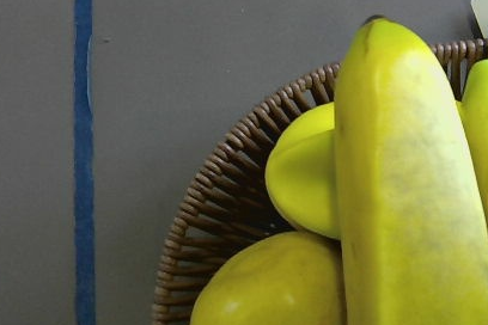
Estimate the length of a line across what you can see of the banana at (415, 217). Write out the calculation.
True size ≈ 3.7 cm
Edges: (338, 221), (483, 215)
Apparent size = sqrt((483 - 338)^2 + (221 - 215)^2) = 145 px
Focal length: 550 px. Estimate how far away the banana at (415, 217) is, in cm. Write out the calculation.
Depth = focal length * true size / apparent size = 550 * 3.7 / 145 = 14.0 cm
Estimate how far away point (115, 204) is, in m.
0.278
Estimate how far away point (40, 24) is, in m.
0.296
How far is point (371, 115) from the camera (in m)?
0.144
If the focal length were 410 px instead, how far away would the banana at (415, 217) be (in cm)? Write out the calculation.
Depth = focal length * true size / apparent size = 410 * 3.7 / 145 = 10.5 cm
